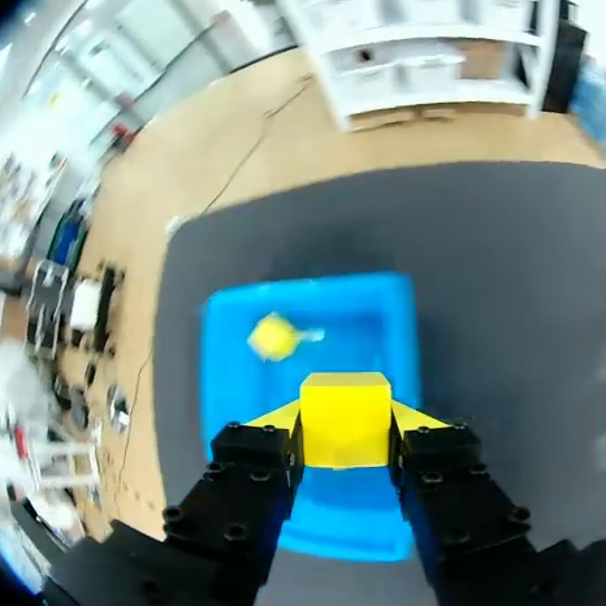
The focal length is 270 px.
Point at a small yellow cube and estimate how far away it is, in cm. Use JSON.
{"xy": [273, 338], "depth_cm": 25.6}
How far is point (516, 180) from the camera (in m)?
0.255
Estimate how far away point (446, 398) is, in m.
0.224
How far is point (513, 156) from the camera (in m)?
1.039
